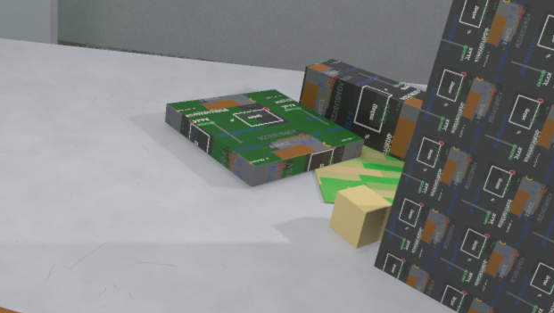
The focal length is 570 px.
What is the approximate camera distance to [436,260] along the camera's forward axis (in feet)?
1.51

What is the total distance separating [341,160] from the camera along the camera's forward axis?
67.2 centimetres

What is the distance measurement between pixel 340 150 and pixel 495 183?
0.867ft

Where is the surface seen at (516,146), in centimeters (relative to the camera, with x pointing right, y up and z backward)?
(17.1, 0.7, -39.7)

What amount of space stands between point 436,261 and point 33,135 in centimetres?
43.3

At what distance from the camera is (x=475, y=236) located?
0.43m

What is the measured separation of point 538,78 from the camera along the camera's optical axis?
0.38 m

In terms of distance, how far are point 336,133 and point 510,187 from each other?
0.30 metres

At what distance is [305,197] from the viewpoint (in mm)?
592

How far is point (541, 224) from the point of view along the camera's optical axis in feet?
1.31

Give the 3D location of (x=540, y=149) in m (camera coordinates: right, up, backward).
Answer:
(0.183, 0.005, -0.388)

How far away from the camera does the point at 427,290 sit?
0.47 m

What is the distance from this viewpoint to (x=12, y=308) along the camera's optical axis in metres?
0.39

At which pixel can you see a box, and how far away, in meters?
[262, 135], 0.647 meters

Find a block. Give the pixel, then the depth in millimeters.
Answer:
(359, 216), 510 millimeters
